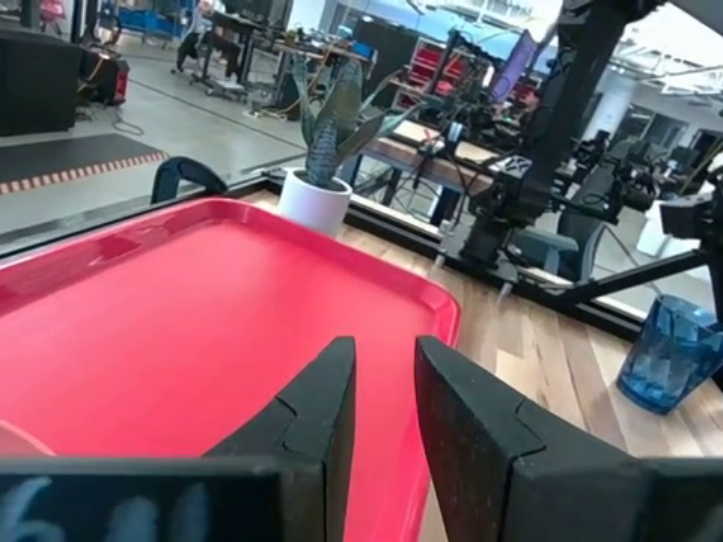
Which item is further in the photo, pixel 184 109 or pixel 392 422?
pixel 184 109

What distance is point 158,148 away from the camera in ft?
11.66

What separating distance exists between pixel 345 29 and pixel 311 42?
533 mm

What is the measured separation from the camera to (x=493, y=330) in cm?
61.2

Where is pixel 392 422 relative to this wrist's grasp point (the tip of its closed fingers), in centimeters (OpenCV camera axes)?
(1.8, 10.0, 27.9)

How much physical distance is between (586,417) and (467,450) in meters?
0.49

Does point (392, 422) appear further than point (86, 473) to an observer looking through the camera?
Yes

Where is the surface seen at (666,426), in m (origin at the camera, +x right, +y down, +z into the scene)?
(0.330, 0.169, 0.534)

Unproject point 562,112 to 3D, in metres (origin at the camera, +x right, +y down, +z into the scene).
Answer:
(0.268, -0.212, 0.659)

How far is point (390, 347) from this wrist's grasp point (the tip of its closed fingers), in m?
0.39

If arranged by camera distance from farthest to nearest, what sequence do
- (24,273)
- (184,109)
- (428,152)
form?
(184,109) → (428,152) → (24,273)

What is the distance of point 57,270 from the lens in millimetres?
403

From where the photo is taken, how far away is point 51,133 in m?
3.25

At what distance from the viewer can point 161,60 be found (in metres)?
5.90

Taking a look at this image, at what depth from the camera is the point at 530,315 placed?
2.306 ft

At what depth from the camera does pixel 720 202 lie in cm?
46.1

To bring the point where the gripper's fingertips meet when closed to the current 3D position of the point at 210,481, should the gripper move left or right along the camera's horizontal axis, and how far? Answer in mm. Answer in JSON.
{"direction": "left", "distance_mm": 17}

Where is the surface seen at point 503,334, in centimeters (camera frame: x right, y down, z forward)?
(17.5, 7.9, 60.8)

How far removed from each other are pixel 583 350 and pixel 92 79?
4.38m

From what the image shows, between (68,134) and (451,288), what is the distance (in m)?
3.54

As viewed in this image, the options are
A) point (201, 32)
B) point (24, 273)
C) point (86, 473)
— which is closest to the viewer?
point (86, 473)

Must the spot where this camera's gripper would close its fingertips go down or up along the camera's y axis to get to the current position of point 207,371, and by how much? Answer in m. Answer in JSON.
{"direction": "down", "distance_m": 0.057}

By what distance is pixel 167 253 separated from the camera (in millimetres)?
510

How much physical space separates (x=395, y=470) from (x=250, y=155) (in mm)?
4017

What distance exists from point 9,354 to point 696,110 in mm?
4950

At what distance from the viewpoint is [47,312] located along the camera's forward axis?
365 millimetres
